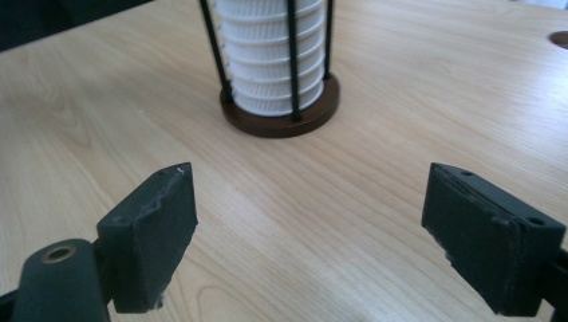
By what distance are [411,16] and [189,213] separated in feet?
1.280

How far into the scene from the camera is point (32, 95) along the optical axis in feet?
1.024

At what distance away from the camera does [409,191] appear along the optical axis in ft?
0.613

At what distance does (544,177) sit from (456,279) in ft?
0.330

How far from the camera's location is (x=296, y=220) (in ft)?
0.588

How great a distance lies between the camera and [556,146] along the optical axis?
7.96 inches

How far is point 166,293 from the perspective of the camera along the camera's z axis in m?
0.156

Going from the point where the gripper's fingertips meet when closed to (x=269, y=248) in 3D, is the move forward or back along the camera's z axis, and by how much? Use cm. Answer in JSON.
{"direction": "forward", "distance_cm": 5.6}

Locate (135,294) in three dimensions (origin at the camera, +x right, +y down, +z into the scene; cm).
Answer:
(-3.4, 3.1, 6.7)

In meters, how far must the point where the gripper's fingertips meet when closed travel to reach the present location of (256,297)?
0.078

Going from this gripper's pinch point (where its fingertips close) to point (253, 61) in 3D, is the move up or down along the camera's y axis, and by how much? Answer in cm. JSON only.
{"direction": "up", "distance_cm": 7.3}

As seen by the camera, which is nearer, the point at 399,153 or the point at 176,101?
the point at 399,153

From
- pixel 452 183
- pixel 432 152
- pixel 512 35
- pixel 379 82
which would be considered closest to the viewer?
pixel 452 183

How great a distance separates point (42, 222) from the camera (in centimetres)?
19.6

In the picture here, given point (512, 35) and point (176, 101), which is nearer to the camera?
point (176, 101)

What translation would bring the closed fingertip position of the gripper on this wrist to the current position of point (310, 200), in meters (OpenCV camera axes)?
(0.008, 0.019, 0.076)

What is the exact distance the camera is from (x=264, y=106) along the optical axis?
221 millimetres

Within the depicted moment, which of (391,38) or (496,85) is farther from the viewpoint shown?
(391,38)

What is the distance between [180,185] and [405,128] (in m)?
0.192

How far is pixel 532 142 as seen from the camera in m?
0.206

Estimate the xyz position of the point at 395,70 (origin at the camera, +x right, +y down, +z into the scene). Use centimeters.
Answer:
(11.1, -8.9, 28.6)

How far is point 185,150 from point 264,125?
0.217 ft

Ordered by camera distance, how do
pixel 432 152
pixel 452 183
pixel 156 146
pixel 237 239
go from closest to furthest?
pixel 452 183 → pixel 237 239 → pixel 432 152 → pixel 156 146

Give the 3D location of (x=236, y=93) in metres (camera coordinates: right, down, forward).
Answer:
(-0.037, -0.054, 0.232)

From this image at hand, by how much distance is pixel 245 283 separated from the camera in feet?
0.509

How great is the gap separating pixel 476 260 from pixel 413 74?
245mm

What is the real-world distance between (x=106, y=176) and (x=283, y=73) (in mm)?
153
